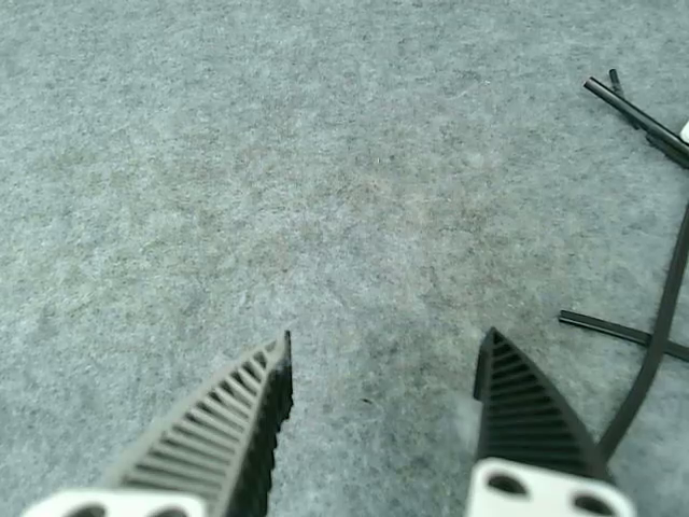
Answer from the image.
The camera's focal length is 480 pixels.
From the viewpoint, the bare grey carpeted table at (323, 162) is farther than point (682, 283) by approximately 5.3 cm.
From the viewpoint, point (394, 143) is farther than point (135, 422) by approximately 4.9 cm.
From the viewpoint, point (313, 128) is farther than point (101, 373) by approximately 5.0 cm.
